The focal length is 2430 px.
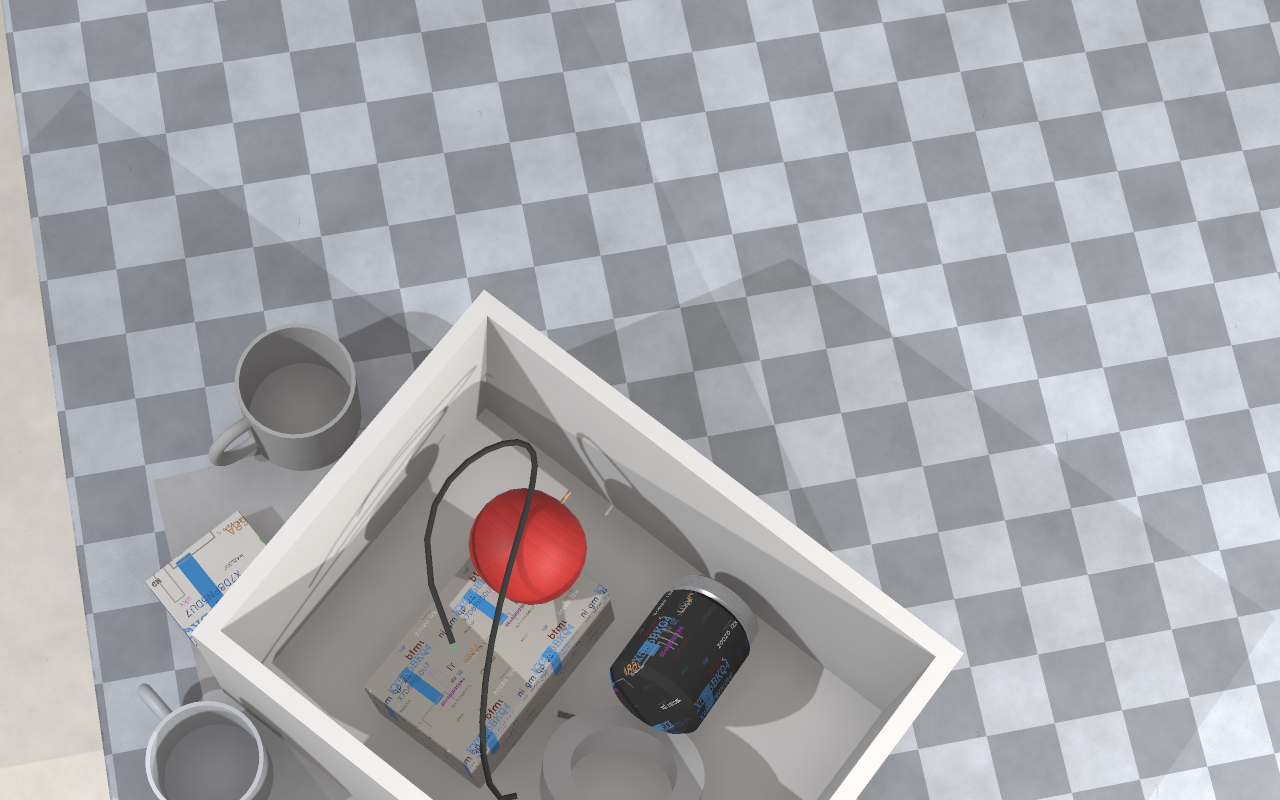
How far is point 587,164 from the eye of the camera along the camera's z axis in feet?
6.24

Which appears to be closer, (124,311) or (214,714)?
(214,714)

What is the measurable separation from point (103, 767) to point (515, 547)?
1167 millimetres

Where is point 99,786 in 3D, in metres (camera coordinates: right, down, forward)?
(-0.590, 0.422, 2.647)

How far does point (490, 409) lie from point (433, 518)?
20.3cm

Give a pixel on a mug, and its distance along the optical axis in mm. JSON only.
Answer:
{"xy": [205, 752], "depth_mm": 1746}

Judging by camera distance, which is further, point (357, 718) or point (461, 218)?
point (461, 218)

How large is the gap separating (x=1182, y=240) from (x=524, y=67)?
0.54 meters

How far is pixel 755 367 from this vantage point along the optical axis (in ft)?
6.11

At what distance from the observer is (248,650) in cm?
167.0

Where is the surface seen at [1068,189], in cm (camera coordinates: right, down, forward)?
(34.0, -16.7, 192.2)

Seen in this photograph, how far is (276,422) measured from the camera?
182.0cm

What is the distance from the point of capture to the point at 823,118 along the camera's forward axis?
1.93 metres

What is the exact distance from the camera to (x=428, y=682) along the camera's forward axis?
5.577 feet

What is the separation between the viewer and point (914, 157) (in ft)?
6.30

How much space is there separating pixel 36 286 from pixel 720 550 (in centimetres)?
134.4

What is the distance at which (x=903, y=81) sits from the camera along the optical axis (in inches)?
76.36

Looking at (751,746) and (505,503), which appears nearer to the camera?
(505,503)
